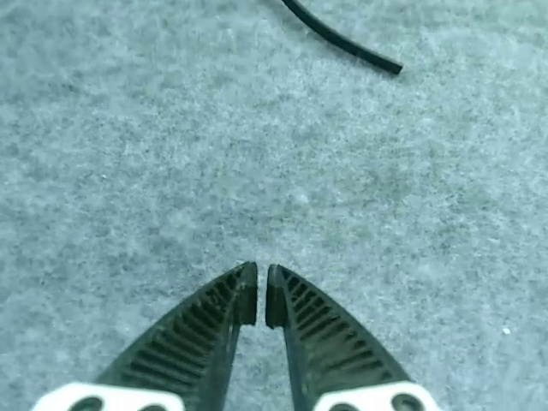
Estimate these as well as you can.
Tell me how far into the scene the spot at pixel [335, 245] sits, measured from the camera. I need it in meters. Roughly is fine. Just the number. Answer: 0.14
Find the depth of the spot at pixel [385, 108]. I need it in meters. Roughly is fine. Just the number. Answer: 0.15
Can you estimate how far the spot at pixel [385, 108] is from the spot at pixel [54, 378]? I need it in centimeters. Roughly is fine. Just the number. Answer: 15
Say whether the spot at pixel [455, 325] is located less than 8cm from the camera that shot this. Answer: no
